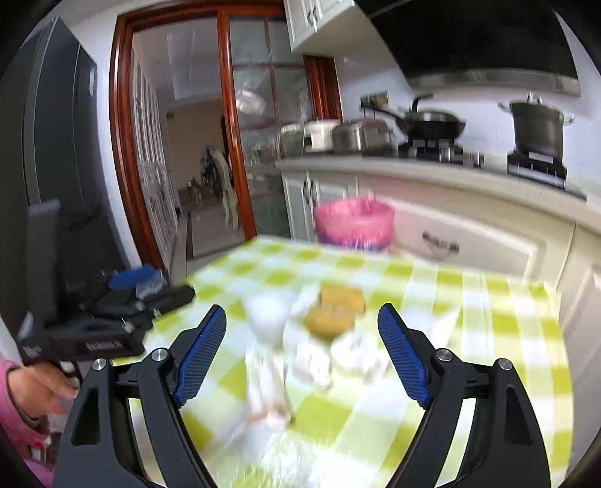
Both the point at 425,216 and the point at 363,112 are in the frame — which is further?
the point at 363,112

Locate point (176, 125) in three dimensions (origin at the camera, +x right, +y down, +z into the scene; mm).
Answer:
(-2978, -2931, 4354)

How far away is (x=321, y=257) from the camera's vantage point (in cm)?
55.6

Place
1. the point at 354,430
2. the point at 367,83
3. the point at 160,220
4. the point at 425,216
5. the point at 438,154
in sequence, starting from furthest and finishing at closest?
the point at 160,220 → the point at 367,83 → the point at 438,154 → the point at 425,216 → the point at 354,430

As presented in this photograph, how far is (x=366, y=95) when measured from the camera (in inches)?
49.72

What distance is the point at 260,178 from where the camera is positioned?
160.1cm

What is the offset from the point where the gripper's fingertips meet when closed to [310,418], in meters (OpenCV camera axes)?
(0.008, 0.151, 0.076)

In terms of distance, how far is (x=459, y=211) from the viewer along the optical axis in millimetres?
489

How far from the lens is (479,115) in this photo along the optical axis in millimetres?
690

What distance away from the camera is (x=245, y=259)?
0.600m

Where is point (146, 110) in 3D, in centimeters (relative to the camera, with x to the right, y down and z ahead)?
(-172.1, -152.5, 178.7)

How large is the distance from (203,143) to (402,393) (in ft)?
19.524

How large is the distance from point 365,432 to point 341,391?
0.063 meters

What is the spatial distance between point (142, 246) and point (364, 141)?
1.480 meters

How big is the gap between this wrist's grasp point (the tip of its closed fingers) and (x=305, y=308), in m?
0.228

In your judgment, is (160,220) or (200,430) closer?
(200,430)

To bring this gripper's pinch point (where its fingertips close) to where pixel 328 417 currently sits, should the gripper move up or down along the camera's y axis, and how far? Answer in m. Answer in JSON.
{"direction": "down", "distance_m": 0.149}

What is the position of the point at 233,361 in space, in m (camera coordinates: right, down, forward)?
(-0.099, 0.162, 0.294)

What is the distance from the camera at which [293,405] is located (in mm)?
223

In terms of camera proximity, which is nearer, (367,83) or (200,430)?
(200,430)

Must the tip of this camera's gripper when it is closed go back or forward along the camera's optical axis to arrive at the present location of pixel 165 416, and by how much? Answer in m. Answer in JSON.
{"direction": "back", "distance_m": 0.082}

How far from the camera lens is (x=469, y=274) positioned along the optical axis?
39.5 cm

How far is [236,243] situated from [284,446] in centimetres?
237.9

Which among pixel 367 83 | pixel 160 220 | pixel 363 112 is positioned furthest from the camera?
pixel 160 220

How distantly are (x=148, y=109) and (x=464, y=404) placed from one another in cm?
319.3

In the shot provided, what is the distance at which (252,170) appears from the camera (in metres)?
1.551

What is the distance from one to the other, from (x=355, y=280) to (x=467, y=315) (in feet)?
0.755
